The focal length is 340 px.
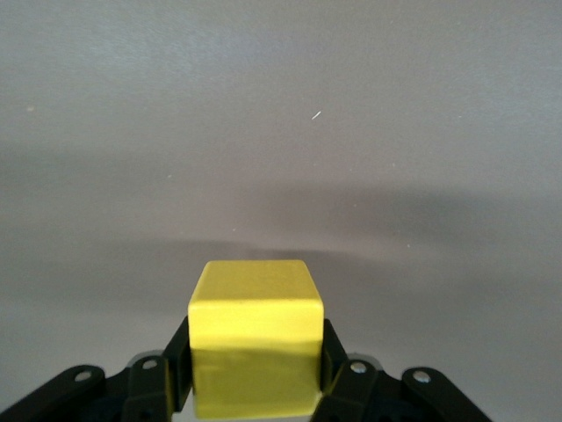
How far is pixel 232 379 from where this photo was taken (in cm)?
13.0

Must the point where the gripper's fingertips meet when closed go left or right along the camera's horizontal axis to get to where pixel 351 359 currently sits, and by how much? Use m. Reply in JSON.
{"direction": "right", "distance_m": 0.035}

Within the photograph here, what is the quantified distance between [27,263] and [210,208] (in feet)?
0.421

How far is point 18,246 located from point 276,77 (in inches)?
7.72

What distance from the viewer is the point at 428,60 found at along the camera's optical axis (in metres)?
0.187

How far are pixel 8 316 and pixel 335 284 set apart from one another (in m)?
0.223

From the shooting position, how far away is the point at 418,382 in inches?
4.04

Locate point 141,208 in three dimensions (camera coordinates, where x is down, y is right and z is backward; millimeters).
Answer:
(-2, -88, -211)

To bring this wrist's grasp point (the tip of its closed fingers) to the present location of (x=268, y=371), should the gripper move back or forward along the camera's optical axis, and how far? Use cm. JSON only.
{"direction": "back", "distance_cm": 3.3}

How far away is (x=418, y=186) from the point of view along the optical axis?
0.204 meters

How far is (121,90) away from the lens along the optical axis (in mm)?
194

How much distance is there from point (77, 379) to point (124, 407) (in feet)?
0.093

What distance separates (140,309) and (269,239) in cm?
10.1

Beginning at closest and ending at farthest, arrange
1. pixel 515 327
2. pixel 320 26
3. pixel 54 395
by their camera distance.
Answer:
1. pixel 54 395
2. pixel 320 26
3. pixel 515 327

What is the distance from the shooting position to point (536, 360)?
232 millimetres

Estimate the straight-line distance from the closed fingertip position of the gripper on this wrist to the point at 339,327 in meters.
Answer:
0.083

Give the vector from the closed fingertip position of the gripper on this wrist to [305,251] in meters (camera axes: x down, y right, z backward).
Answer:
(-0.035, 0.025, -0.052)

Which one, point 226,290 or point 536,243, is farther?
point 536,243

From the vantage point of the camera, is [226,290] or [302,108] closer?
[226,290]

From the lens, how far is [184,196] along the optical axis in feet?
0.683

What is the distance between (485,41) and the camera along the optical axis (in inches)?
7.27

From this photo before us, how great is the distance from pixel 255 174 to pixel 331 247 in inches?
2.58

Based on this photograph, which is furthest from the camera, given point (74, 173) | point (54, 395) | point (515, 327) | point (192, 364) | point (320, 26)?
point (515, 327)

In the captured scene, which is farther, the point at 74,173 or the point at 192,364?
the point at 74,173

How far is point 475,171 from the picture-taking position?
0.202 m

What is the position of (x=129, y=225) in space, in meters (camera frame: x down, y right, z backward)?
(0.008, -0.097, -0.213)

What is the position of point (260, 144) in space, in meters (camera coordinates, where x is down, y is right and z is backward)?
(-0.040, -0.013, -0.200)
